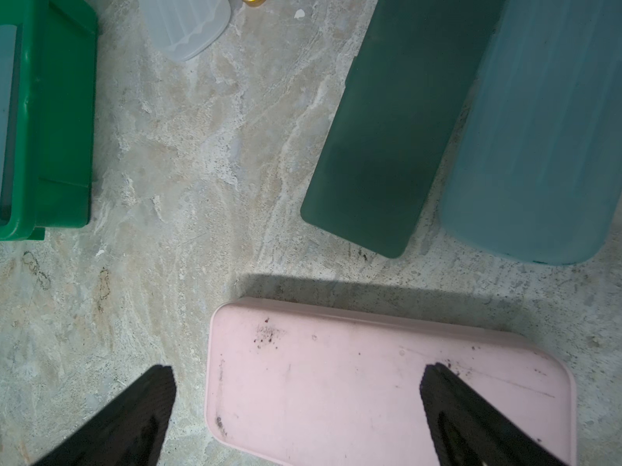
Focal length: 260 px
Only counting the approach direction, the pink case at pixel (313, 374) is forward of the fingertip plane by 42 millimetres.
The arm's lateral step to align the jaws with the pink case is 14 millimetres to the right.
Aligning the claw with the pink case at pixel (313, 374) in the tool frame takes 14 millimetres to the right and 54 millimetres down.
